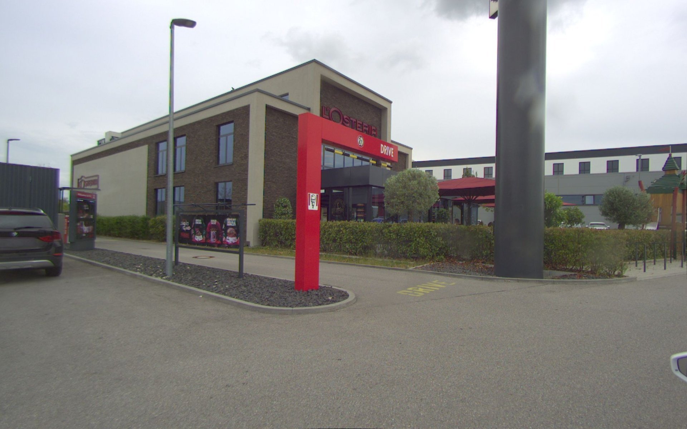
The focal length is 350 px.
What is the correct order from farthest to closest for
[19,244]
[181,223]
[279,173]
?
[279,173] > [181,223] > [19,244]

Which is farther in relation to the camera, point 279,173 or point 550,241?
point 279,173

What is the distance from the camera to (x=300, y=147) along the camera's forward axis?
6535 millimetres

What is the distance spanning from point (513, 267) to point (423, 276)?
2543 millimetres

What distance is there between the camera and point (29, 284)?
700 centimetres

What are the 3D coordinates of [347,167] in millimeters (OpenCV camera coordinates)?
(47, -2312, 16929)

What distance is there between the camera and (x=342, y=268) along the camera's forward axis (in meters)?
9.69

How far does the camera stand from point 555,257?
406 inches

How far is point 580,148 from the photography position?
2542 inches

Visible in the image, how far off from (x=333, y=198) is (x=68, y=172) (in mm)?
29449

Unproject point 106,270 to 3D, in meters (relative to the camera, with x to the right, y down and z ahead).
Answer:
(-6.03, 1.28, 8.85)

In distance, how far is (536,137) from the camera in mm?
9166

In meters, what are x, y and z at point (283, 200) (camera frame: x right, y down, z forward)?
(-2.96, -0.75, 16.74)

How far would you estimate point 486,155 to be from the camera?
2854 inches

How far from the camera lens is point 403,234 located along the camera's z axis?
37.6 ft

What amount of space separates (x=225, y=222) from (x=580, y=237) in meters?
9.37

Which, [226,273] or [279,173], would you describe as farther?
[279,173]

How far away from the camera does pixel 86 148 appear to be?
31072 mm

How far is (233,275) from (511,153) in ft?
24.8

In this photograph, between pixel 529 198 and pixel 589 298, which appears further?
pixel 529 198

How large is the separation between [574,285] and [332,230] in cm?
795

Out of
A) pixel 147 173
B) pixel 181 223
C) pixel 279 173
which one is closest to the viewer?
pixel 181 223

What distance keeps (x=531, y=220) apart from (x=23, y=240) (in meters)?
11.7
